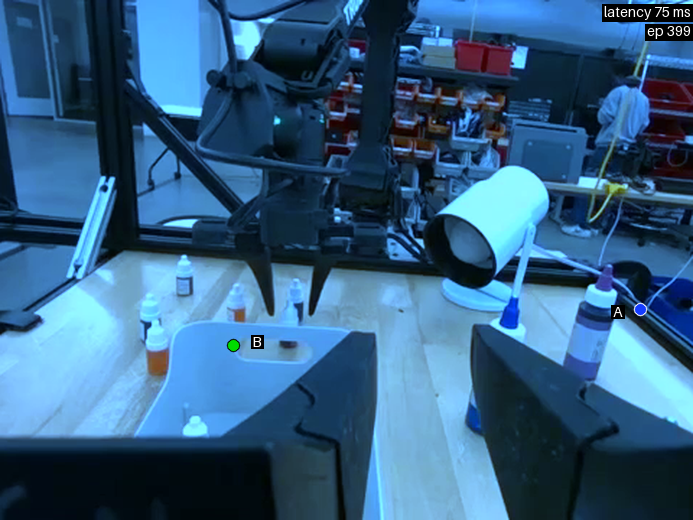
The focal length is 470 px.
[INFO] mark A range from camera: 23.4 inches
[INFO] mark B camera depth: 14.4 inches
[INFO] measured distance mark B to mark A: 20.8 inches
